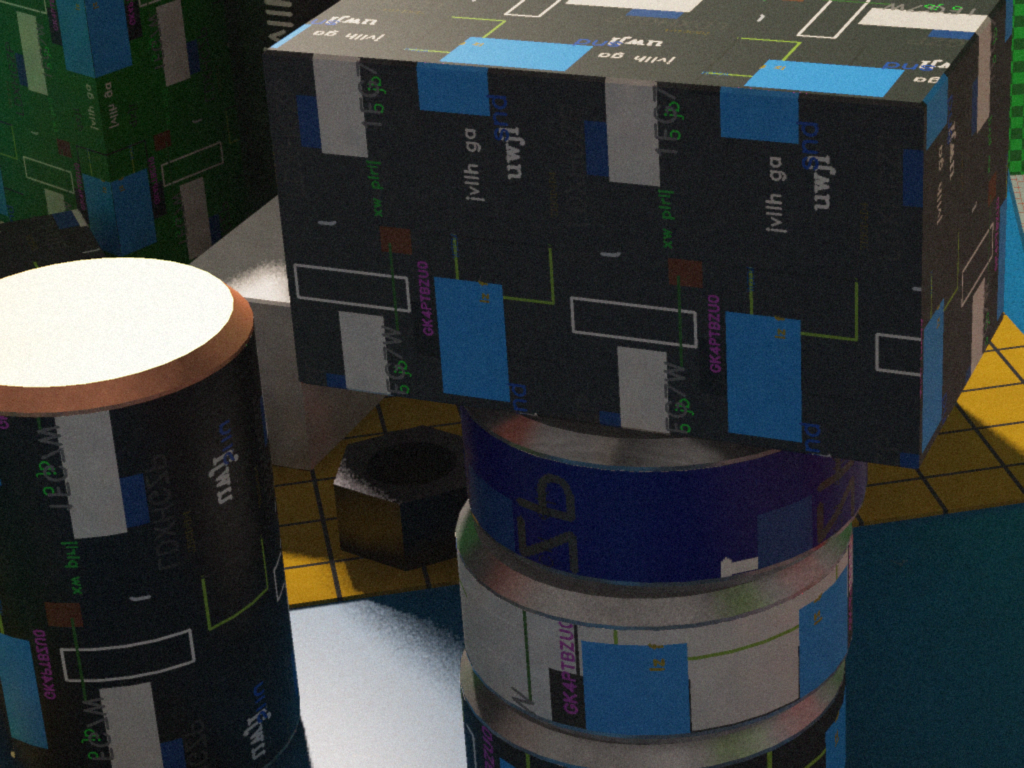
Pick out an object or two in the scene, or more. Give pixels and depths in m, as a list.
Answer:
- box [651,210]: 0.449 m

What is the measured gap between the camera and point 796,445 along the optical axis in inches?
18.05

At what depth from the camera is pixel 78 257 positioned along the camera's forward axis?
0.747m

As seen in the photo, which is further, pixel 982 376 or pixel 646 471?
pixel 982 376

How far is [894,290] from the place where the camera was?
43.6 centimetres

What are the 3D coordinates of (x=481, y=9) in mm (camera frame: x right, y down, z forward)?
(-6, -75, 483)

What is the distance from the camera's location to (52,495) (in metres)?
0.503

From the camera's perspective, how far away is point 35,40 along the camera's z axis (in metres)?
0.772

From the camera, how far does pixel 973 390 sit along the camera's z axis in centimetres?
70.6

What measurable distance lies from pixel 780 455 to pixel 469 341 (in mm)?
65

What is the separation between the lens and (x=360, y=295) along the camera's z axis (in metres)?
0.484

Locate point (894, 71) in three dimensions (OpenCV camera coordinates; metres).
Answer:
(0.069, -0.056, 0.435)

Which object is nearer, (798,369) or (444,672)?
(798,369)

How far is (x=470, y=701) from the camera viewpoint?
1.717ft

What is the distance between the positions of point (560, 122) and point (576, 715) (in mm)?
126

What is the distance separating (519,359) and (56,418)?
3.83 inches

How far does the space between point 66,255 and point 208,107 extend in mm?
79

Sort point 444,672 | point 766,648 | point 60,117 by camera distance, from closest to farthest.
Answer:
point 766,648
point 444,672
point 60,117
